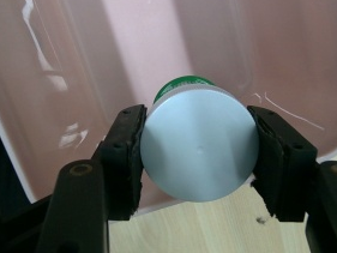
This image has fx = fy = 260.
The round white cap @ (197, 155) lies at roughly 8.4 cm from the camera.
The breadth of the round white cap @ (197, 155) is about 3.9 cm.
